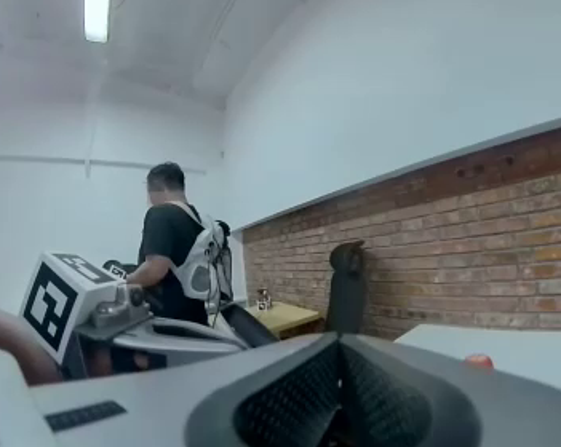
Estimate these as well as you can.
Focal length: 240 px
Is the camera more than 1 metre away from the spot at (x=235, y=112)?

yep

